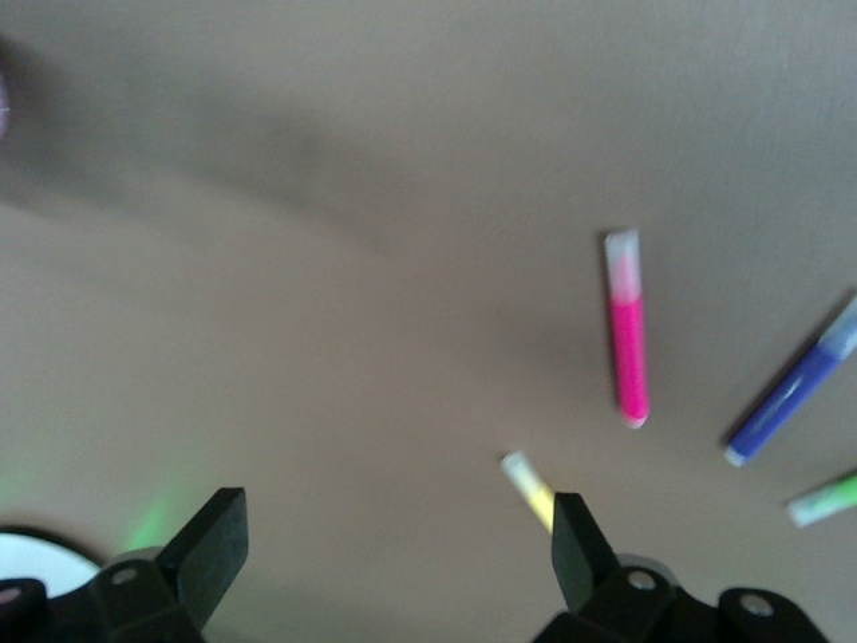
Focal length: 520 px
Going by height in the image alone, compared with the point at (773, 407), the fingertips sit lower.
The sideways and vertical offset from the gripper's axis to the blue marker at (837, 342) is 9.0 inches to the right and 1.7 inches up.
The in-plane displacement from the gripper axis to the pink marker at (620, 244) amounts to 4.1 inches to the right and 3.7 inches up.
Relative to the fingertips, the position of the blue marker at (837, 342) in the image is higher.
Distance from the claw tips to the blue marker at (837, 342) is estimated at 10.2 inches.
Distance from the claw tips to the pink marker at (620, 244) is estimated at 6.9 inches.
